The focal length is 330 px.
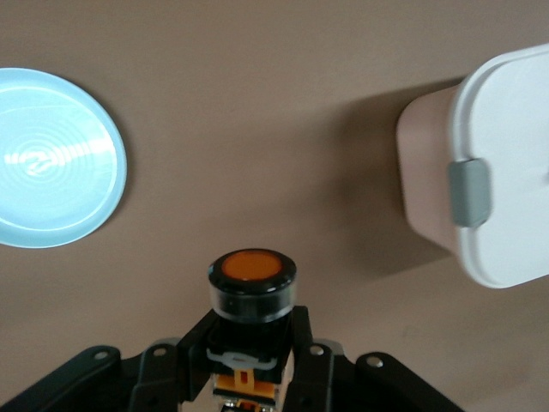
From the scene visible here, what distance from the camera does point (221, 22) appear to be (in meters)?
0.375

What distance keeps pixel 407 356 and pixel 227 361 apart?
1.653 ft

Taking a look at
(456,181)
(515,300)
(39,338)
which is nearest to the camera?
(456,181)

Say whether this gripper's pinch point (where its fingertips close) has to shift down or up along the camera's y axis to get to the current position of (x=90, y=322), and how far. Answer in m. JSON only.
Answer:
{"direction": "down", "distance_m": 0.076}

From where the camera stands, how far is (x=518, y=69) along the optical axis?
0.297m

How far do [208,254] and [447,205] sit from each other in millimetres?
284

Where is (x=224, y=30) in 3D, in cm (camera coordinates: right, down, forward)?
(-6.0, -20.5, 37.7)

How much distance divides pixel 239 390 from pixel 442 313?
1.655 ft

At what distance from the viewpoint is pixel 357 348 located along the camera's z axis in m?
0.505

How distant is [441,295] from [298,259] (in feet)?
0.825

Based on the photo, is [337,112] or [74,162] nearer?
[74,162]

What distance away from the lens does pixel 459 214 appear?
0.323 meters

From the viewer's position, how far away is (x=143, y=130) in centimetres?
37.7

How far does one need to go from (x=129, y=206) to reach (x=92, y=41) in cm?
18.0

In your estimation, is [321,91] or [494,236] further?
[321,91]

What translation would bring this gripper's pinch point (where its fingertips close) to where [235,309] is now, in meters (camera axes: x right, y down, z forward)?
(-0.004, -0.027, -0.048)

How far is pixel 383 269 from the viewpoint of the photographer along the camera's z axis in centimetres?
48.9

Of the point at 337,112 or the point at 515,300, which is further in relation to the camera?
the point at 515,300

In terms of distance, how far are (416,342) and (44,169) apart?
569 millimetres

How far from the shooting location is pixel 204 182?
0.405 meters

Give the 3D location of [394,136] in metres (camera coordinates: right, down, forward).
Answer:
(0.159, -0.100, 0.452)

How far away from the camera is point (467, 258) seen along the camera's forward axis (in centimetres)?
33.7

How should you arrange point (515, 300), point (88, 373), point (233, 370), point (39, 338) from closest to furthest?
point (88, 373) < point (233, 370) < point (39, 338) < point (515, 300)

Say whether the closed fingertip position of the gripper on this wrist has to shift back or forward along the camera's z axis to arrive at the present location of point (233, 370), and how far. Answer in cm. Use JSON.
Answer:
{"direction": "back", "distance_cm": 4.3}

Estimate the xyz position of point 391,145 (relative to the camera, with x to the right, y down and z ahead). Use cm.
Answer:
(15.6, -8.8, 45.4)

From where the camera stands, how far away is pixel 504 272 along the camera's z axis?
34.3 centimetres

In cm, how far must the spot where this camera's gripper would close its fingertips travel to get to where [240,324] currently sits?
5.0
